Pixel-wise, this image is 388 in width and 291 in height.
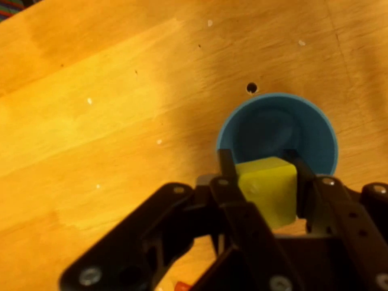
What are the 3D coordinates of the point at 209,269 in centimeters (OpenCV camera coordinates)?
(0.4, 3.5, 8.4)

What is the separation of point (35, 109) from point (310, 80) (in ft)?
0.94

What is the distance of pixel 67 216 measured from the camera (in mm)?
341

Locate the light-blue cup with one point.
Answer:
(328, 133)

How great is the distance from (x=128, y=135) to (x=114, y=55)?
0.266 feet

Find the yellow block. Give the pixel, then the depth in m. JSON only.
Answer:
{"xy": [269, 194], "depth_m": 0.143}

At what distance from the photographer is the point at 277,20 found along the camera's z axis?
264mm

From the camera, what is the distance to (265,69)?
0.27 m

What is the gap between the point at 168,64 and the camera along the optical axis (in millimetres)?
291

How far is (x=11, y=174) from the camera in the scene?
350 mm

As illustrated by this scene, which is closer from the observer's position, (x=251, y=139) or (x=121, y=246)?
(x=121, y=246)

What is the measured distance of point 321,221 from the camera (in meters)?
0.11

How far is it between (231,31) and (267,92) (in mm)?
65

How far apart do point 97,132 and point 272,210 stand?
22.9 centimetres

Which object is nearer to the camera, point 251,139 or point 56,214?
point 251,139

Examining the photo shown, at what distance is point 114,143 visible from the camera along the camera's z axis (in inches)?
12.43

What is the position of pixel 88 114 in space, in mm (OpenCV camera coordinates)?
(-110, -32, 318)

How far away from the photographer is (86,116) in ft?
1.05

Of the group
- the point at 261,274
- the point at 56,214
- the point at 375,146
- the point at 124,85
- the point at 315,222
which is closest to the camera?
the point at 261,274
